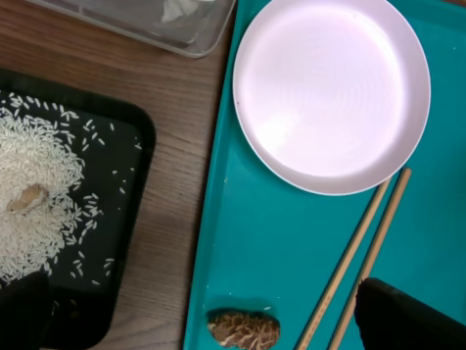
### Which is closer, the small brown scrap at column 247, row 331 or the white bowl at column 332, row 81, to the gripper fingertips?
the small brown scrap

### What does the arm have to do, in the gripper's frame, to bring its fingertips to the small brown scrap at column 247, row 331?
3.5 cm right, 15.8 cm down and 10.9 cm forward

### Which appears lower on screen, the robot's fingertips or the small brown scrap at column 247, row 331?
the small brown scrap at column 247, row 331

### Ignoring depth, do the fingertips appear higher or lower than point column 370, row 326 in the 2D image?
higher

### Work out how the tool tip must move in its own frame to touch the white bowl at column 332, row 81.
11.8 cm right, 2.2 cm up and 23.2 cm forward

